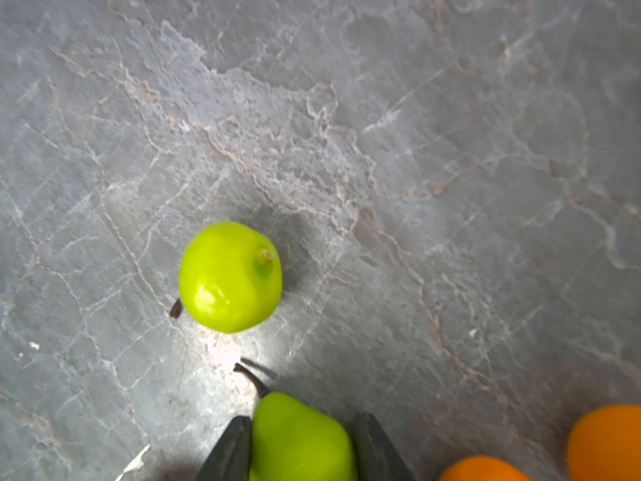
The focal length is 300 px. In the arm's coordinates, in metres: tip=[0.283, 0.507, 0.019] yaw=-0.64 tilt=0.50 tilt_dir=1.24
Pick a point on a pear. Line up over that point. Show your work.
Pear: at (299, 459)
Spot straight below the gripper: (303, 429)
Error right in the picture ≈ 0.003 m
Error up in the picture ≈ 0.003 m
Picture right, in the arm's axes = (cos(yaw), sin(yaw)) = (cos(-0.64), sin(-0.64)) = (0.802, -0.597)
Picture up, in the arm's axes = (-sin(yaw), cos(yaw)) = (0.597, 0.802)
Move = error right × picture right + error up × picture up = 0.003 × (0.802, -0.597) + 0.003 × (0.597, 0.802) = (0.004, 0.001) m
Goal = tip + move = (0.283, 0.507) + (0.004, 0.001) = (0.287, 0.508) m
Distance to move = √(0.004² + 0.001²) = 0.004 m
Lined up before moving (within 0.02 m)? 0.004 < 0.02, so yes
